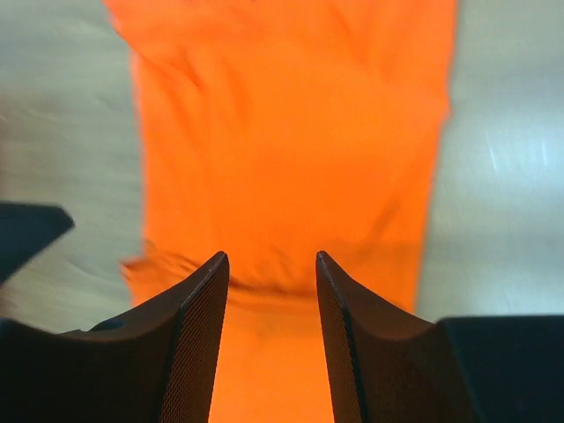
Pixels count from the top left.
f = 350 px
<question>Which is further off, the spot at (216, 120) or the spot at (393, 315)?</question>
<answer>The spot at (216, 120).</answer>
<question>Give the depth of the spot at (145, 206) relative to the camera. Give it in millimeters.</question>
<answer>~288 mm.</answer>
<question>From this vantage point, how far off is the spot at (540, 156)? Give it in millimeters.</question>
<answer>~181 mm.</answer>
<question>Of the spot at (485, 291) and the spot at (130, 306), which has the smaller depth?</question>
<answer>The spot at (485, 291).</answer>
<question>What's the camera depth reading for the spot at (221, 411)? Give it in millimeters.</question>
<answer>~277 mm.</answer>
